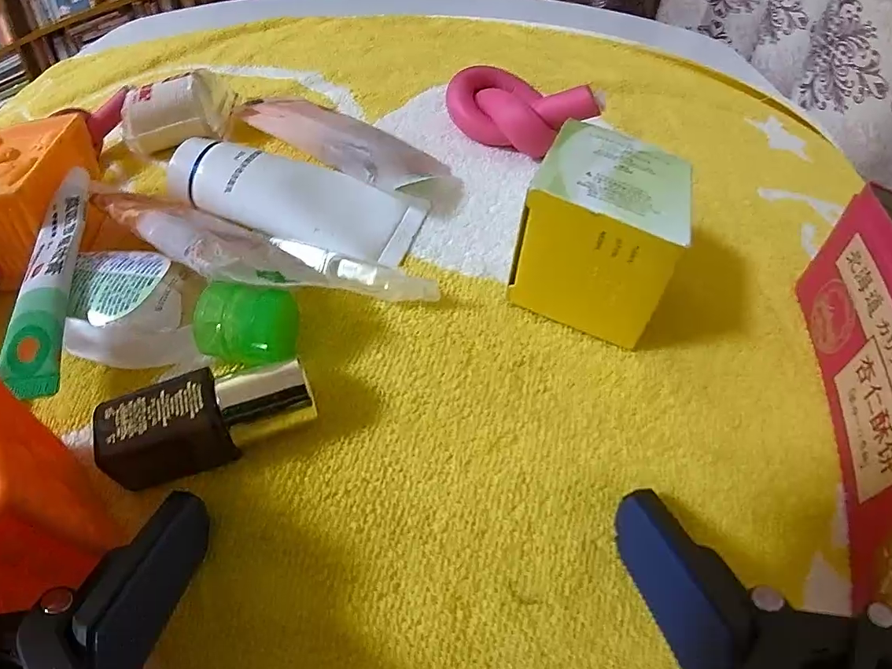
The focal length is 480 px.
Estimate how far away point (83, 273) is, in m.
0.127
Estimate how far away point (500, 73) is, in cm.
20.0
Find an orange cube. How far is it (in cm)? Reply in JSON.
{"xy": [27, 525], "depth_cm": 6.4}
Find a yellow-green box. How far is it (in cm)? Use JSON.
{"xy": [605, 226], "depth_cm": 10.9}
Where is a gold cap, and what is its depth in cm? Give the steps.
Location: (268, 401)
Opposite edges: (253, 369), (277, 432)
Span in pixels = √((277 - 253)² + (432 - 369)²) = 67 px
Actual span ≈ 1.6 cm
Depth = focal length × actual span / span in pixels = 480 × 1.6 / 67 = 11.5 cm
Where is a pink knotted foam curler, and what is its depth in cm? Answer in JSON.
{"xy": [491, 102], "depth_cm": 19.0}
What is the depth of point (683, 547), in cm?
8.0
